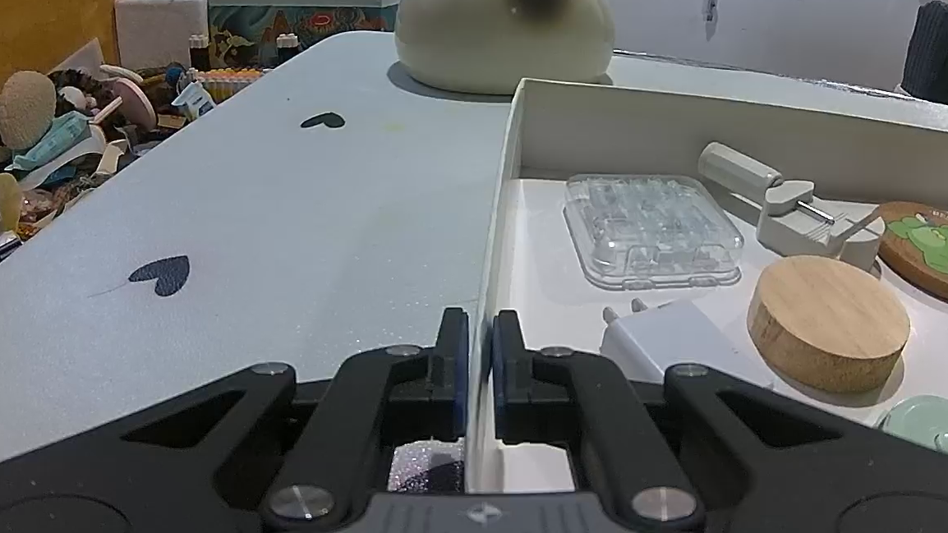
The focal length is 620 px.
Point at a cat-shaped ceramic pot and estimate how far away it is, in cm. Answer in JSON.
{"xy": [485, 20], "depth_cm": 43.1}
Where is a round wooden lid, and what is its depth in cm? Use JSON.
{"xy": [823, 321], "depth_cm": 19.8}
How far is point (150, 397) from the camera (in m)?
0.18
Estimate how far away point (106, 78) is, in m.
0.86
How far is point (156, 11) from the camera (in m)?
0.95
